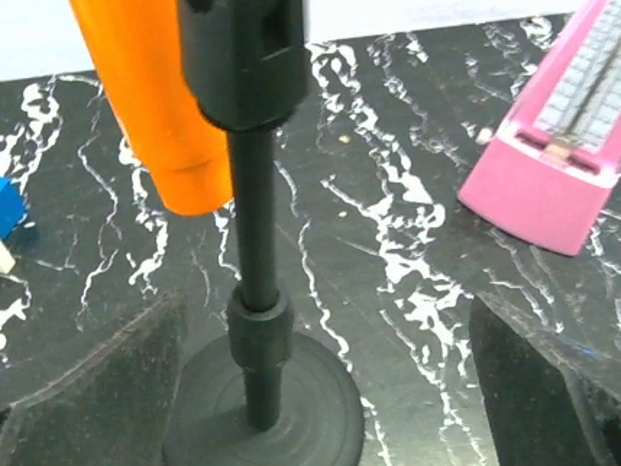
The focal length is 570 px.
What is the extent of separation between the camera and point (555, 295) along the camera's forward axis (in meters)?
0.370

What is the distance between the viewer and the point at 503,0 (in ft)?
1.752

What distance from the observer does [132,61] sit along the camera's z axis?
12.6 cm

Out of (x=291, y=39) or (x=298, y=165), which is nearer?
(x=291, y=39)

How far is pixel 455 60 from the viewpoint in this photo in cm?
50.6

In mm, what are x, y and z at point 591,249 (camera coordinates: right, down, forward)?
(200, 12, 393)

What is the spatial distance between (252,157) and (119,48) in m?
0.037

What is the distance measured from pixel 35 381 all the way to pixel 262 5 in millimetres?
68

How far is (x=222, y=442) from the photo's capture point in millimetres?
305

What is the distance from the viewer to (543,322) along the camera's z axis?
0.358m

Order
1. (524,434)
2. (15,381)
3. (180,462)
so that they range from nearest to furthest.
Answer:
(15,381)
(524,434)
(180,462)

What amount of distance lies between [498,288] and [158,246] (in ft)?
0.740

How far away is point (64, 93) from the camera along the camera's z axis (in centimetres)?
45.2

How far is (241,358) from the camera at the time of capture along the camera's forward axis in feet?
0.686

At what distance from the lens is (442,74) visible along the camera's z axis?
19.39 inches

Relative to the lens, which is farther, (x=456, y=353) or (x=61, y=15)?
(x=61, y=15)

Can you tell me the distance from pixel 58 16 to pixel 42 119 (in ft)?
0.255

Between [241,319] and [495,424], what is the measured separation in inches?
3.66

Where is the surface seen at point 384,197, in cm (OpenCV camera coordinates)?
(5.4, -2.6, 40.9)

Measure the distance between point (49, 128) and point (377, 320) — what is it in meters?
0.281

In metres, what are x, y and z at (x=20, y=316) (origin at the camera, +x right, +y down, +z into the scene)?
(-0.172, 0.049, 0.342)

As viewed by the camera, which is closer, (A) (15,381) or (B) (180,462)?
(A) (15,381)

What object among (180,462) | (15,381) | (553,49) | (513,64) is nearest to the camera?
(15,381)
